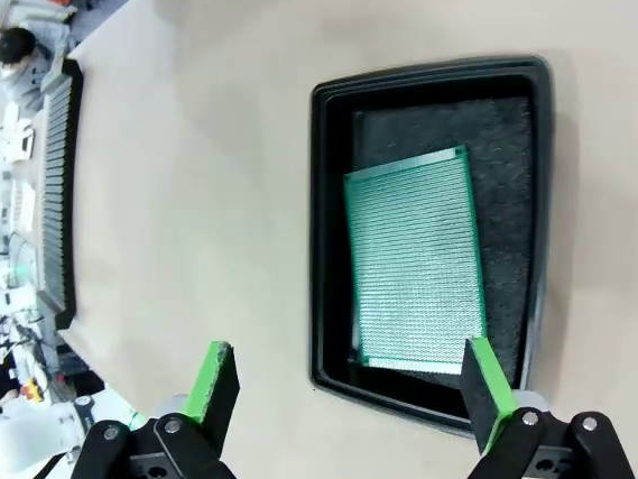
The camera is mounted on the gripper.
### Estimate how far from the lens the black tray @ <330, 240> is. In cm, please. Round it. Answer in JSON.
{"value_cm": 24}

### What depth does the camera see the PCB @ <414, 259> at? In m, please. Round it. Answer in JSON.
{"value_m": 0.22}

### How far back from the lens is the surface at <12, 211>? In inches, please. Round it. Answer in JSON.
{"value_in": 66}

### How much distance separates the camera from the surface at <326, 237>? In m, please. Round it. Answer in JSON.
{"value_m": 0.24}

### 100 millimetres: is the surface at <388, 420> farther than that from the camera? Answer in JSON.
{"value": true}

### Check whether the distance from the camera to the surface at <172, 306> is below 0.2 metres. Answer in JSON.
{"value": false}

